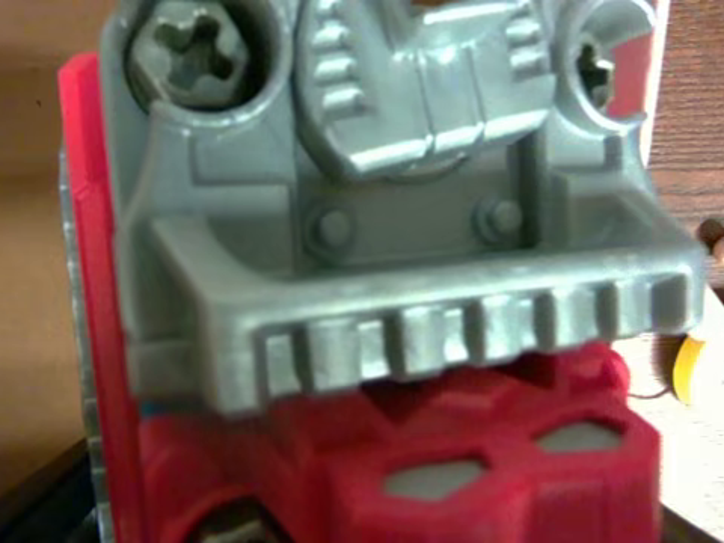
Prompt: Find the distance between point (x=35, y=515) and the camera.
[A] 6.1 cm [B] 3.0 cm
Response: A

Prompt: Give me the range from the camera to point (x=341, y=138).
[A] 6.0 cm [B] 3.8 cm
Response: A

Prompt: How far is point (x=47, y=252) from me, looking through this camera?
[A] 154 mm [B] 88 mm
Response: A

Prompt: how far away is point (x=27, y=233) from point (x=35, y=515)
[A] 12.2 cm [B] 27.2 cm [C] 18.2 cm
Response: A

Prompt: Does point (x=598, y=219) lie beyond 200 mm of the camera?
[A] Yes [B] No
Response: B

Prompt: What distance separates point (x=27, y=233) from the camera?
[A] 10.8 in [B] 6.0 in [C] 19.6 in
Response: B

